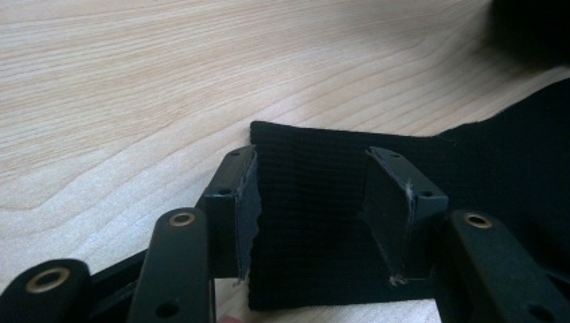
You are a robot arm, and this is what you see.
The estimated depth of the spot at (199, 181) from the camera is 122 millimetres.
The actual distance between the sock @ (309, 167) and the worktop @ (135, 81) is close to 94 millimetres.
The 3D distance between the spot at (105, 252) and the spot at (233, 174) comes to 63 millimetres.
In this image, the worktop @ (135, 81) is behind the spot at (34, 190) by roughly 29 millimetres.
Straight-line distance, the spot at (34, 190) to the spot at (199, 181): 61 millimetres.
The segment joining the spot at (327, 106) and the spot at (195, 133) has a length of 66 millimetres.
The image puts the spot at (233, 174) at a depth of 81 millimetres.
